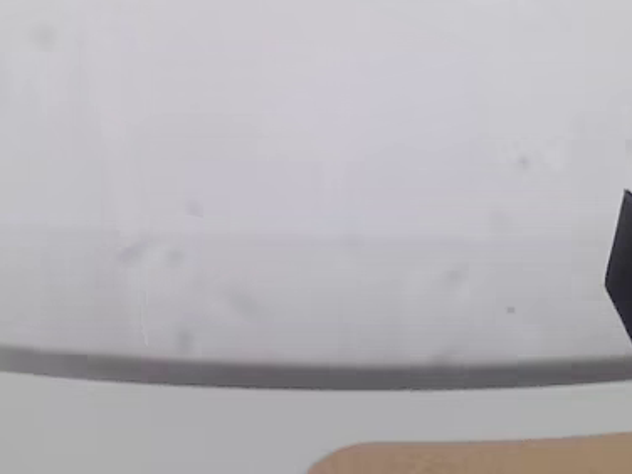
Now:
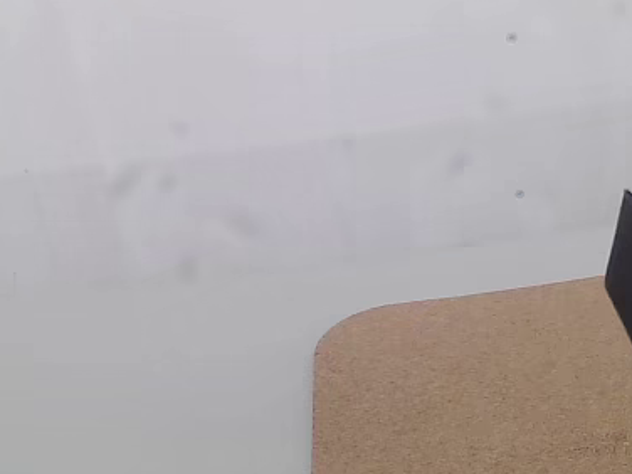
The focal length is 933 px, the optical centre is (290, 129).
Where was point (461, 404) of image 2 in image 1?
out of view
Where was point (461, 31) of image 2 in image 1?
[479, 153]
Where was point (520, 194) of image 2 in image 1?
[510, 308]
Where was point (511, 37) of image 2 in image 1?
[526, 165]
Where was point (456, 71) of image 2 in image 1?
[468, 190]
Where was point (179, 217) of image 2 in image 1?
[180, 287]
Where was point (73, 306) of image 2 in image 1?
[78, 396]
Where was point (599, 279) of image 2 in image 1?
[573, 442]
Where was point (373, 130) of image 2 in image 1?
[380, 234]
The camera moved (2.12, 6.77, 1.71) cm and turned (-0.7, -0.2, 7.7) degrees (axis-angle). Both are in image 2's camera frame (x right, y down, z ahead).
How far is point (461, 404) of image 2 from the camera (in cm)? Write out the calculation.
In image 1: out of view, so can't triangulate
Estimated depth ≈ 39.5 cm
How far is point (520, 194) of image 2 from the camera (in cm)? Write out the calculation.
In image 1: (510, 308)
Lens distortion: too large to triangulate
Estimated depth ≈ 79.1 cm
